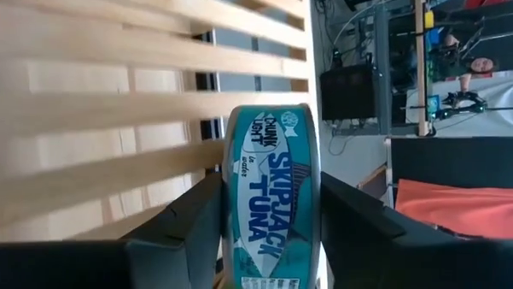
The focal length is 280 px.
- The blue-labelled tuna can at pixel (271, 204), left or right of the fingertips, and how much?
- Lining my fingers up with the blue-labelled tuna can at pixel (271, 204) takes a sideways move of 2 mm left.
